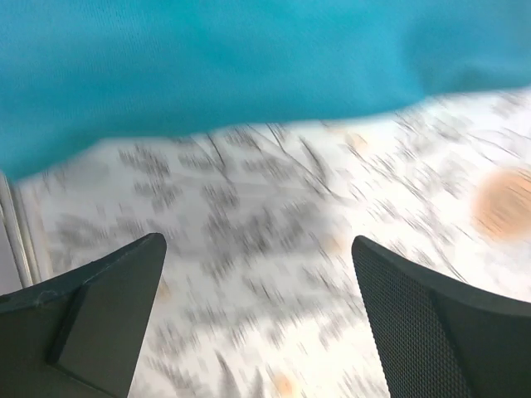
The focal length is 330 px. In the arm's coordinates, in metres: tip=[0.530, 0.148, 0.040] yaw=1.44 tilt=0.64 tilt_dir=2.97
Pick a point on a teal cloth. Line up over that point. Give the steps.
Teal cloth: at (94, 70)
Going straight down, the gripper lands at: (255, 226)
Gap right in the picture ≈ -0.073 m
Gap up in the picture ≈ 0.076 m
Picture right, in the arm's axes = (cos(yaw), sin(yaw)) = (cos(1.44), sin(1.44)) = (0.130, 0.991)
Picture up, in the arm's axes = (-sin(yaw), cos(yaw)) = (-0.991, 0.130)
Move = gap right · picture right + gap up · picture up = -0.073 · (0.130, 0.991) + 0.076 · (-0.991, 0.130) = (-0.085, -0.062) m
New position = tip + move = (0.530, 0.148) + (-0.085, -0.062) = (0.445, 0.086) m
Distance to move = √((-0.085)² + (-0.062)²) = 0.105 m
Lined up before the move (within 0.02 m)? 0.105 ≥ 0.02, so no
